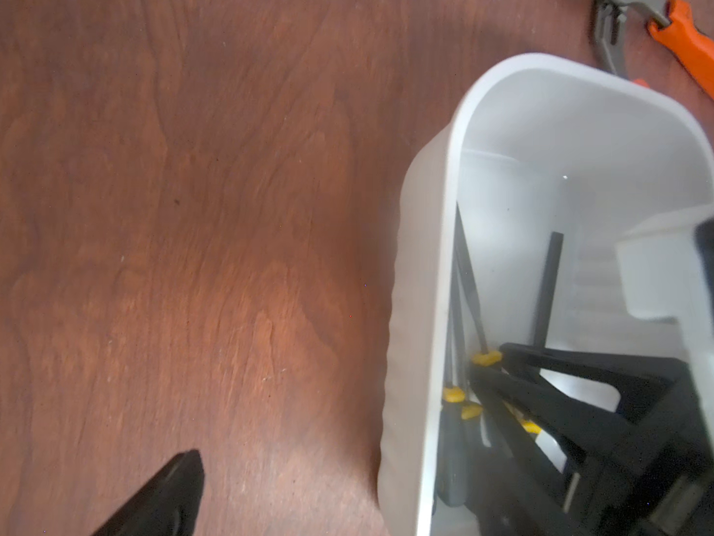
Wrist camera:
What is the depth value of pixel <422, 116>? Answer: Around 7.9 in.
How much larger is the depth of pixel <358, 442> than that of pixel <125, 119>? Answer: Around 1.5 in.
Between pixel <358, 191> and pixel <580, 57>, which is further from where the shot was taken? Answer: Pixel <580, 57>.
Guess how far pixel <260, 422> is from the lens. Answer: Around 6.7 in.
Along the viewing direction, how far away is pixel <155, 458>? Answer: Around 6.1 in.
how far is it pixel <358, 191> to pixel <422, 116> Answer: Around 2.4 in.
